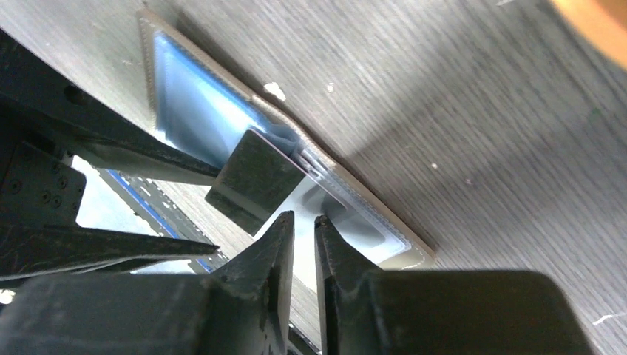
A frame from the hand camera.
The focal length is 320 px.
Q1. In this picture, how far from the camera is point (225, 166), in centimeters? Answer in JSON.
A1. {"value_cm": 15.1}

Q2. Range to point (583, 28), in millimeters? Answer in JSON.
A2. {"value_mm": 67}

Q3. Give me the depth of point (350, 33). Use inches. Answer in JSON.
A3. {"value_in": 3.8}

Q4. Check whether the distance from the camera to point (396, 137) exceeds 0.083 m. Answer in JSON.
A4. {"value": true}

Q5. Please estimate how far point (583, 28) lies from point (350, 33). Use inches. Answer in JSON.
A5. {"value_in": 2.2}

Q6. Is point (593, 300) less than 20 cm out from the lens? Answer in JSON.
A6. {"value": true}

